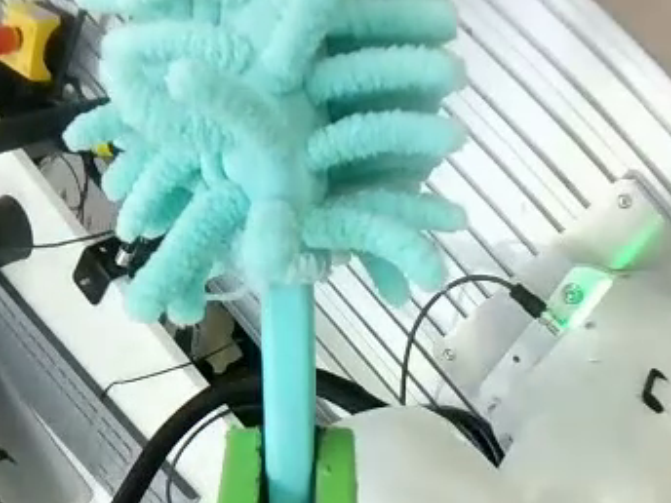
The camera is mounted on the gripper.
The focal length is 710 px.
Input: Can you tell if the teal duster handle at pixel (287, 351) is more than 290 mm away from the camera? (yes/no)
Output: no
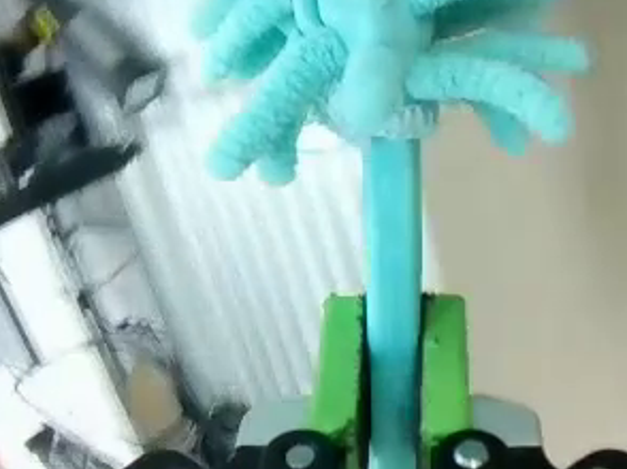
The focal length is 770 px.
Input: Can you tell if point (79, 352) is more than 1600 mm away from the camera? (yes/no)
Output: no
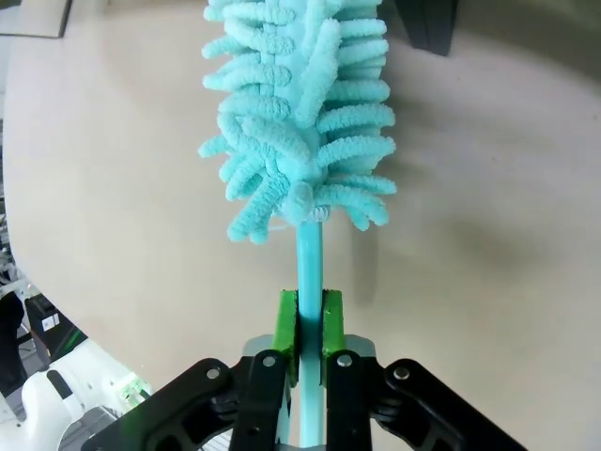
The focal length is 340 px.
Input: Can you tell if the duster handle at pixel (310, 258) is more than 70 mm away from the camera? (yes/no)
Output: yes
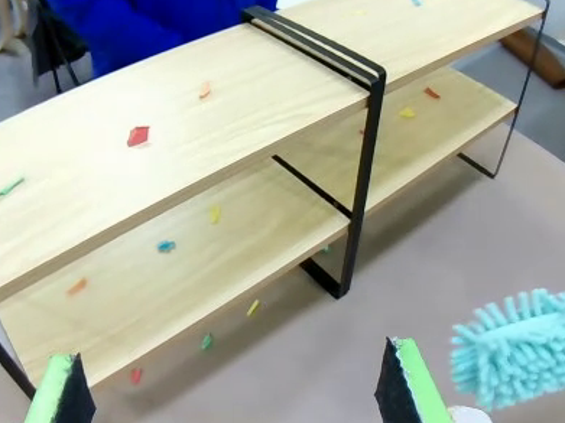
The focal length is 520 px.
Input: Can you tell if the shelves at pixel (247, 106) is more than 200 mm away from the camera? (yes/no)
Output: yes
